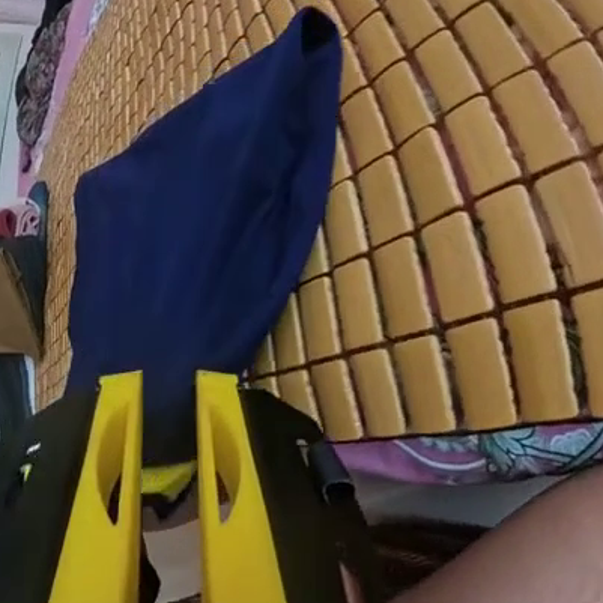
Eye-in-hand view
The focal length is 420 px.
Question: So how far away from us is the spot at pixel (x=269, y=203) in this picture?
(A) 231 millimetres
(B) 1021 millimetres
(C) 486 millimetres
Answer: A

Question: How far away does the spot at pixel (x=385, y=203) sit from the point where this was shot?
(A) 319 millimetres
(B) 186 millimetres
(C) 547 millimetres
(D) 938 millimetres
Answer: B

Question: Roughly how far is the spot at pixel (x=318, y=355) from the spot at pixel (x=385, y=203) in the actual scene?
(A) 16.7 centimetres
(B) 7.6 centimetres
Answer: B

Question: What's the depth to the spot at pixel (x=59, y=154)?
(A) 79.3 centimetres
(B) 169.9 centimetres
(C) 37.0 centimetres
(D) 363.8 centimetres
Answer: A

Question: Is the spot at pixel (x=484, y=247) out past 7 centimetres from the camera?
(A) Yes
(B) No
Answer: A

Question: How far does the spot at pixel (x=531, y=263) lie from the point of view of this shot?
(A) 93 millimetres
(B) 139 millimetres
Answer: B

